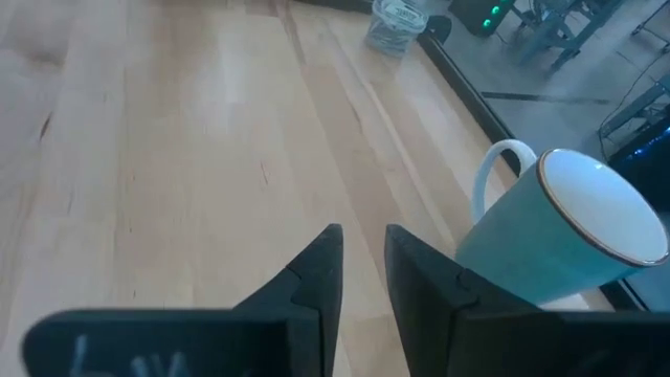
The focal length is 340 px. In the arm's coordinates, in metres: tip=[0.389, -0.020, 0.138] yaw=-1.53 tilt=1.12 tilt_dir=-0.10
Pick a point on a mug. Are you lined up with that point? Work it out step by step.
Mug: pixel (554, 236)
Spot straight below the gripper: (284, 368)
Gap right in the image: about 0.154 m
Gap up in the image: about 0.066 m
Image right, in the arm's axes = (cos(yaw), sin(yaw)) = (cos(-1.53), sin(-1.53)) = (0.041, -0.999)
Image up, in the arm's axes = (-sin(yaw), cos(yaw)) = (0.999, 0.041)
Move = gap right * image right + gap up * image up = 0.154 * (0.041, -0.999) + 0.066 * (0.999, 0.041) = (0.072, -0.151) m
Target = tip + move = (0.389, -0.020) + (0.072, -0.151) = (0.461, -0.171) m
Length of the move = sqrt(0.072^2 + (-0.151)^2) = 0.167 m
Lined up (within 0.02 m)? 0.167 >= 0.02, so no
